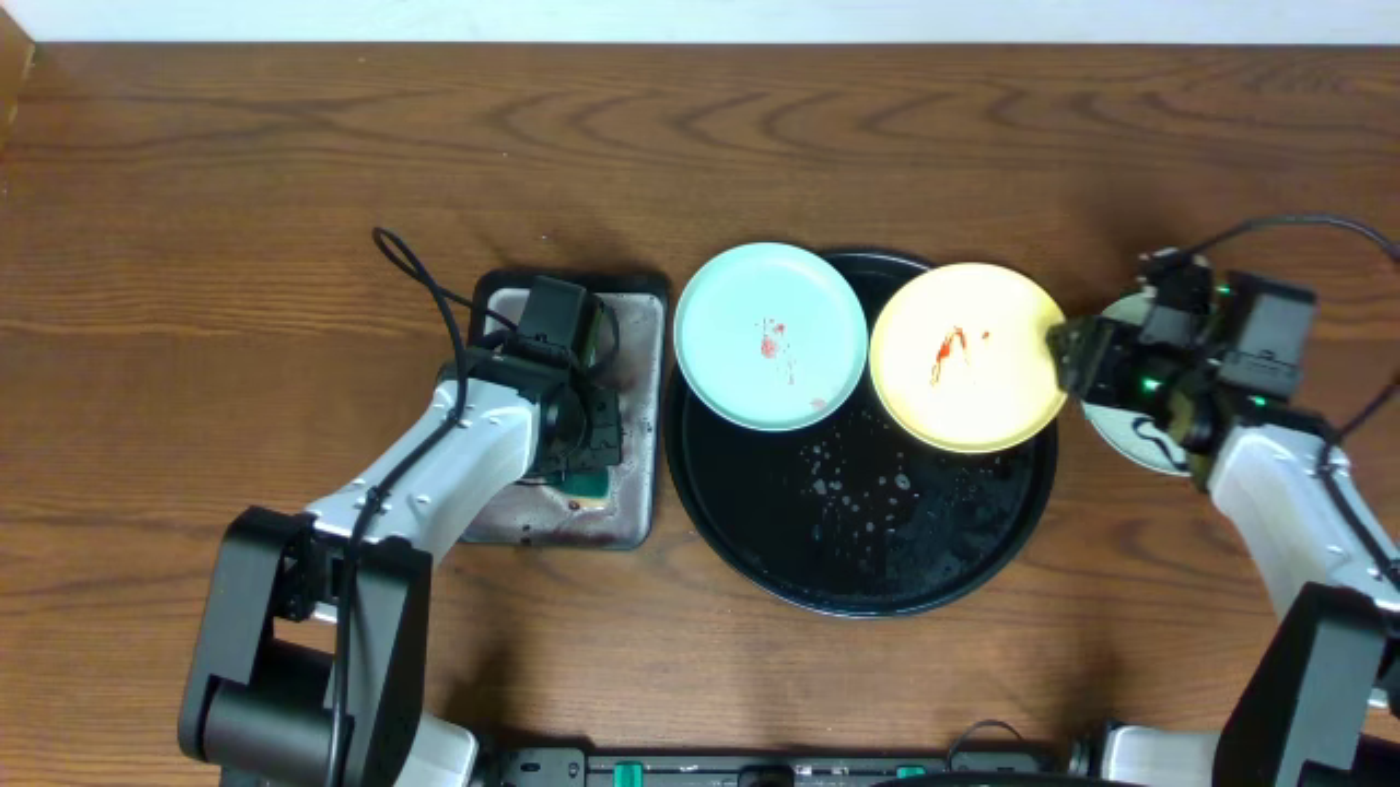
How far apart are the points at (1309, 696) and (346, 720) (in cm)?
42.3
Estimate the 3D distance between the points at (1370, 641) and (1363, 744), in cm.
5.7
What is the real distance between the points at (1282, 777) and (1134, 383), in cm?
38.5
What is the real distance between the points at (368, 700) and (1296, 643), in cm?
41.4
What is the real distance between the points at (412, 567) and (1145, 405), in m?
0.568
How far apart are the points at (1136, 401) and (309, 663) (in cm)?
61.4
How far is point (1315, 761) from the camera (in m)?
0.433
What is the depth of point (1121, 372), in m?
0.783
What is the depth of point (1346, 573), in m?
0.468
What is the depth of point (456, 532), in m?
0.551
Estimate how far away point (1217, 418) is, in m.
0.632
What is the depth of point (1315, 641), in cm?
43.2
